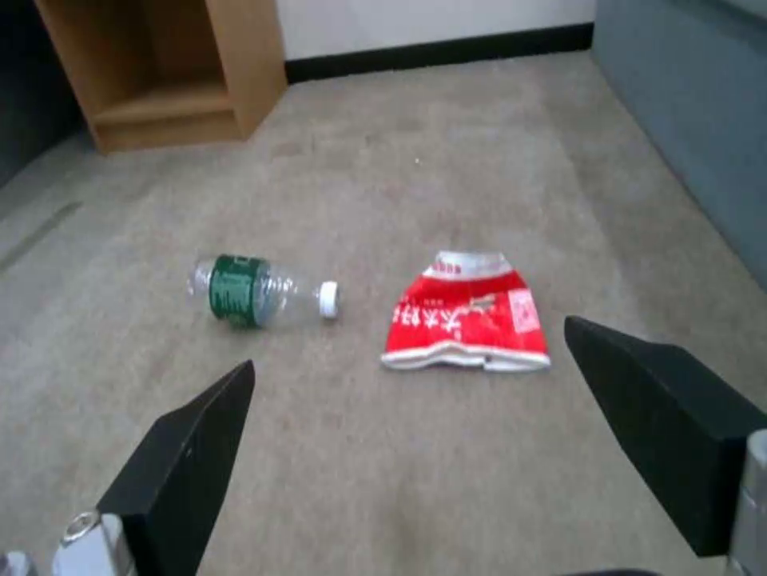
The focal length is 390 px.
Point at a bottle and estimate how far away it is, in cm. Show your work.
Location: (254, 293)
Endpoints: (188, 285), (338, 302)
Size in the image = √((338 − 188)² + (302 − 285)²) = 151 px
Physical size ≈ 17.1 cm
Distance = focal length × physical size ÷ size in the image = 390 × 17.1 ÷ 151 = 44.2 cm
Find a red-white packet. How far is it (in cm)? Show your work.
Location: (467, 313)
Endpoints: (394, 309), (537, 313)
Size in the image = √((537 − 394)² + (313 − 309)²) = 143 px
Physical size ≈ 14.7 cm
Distance = focal length × physical size ÷ size in the image = 390 × 14.7 ÷ 143 = 40.1 cm
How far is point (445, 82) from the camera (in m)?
0.969
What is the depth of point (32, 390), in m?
0.452
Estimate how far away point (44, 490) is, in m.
0.363
